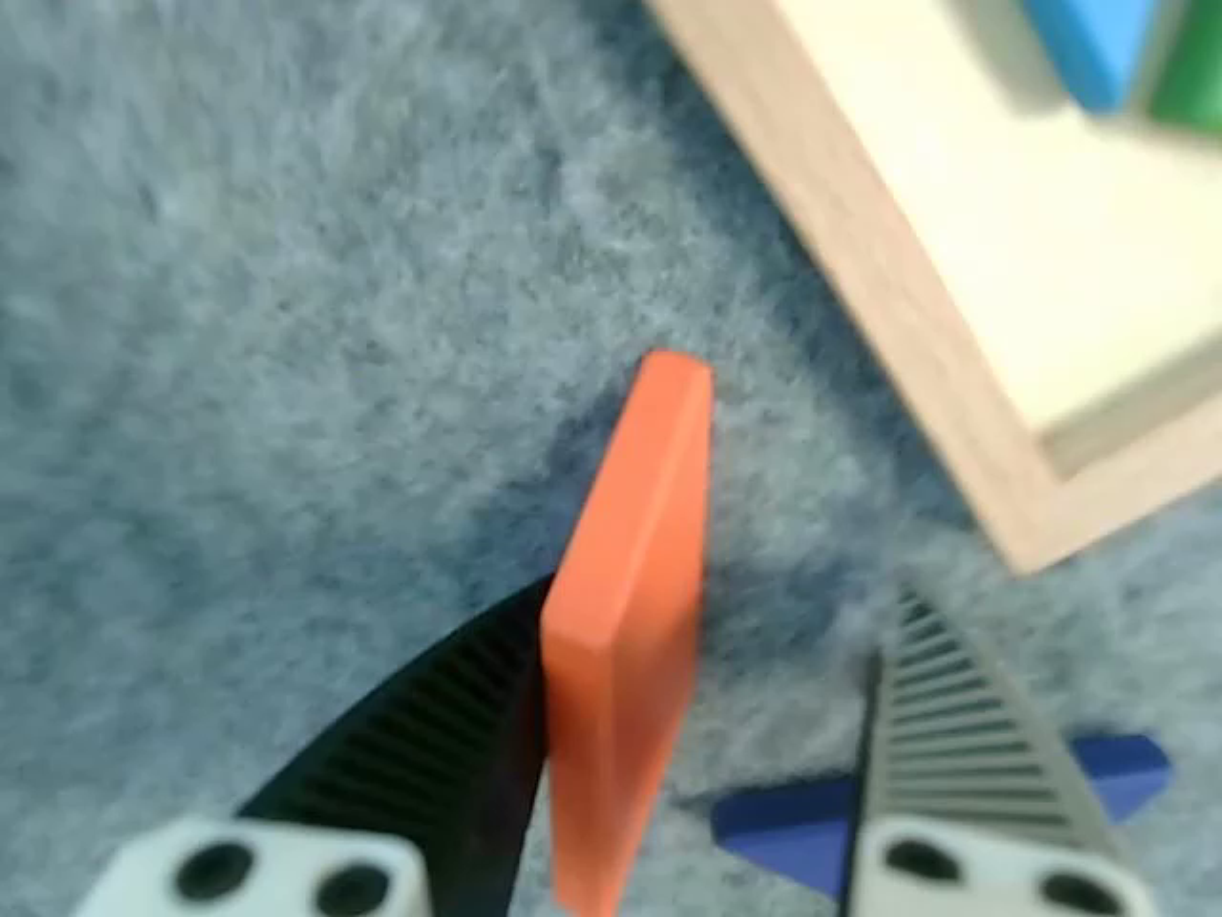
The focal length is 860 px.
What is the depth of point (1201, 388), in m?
0.099
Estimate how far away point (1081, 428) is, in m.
0.103
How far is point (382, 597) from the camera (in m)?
0.120
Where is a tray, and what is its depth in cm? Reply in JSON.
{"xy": [860, 289], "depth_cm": 9.2}
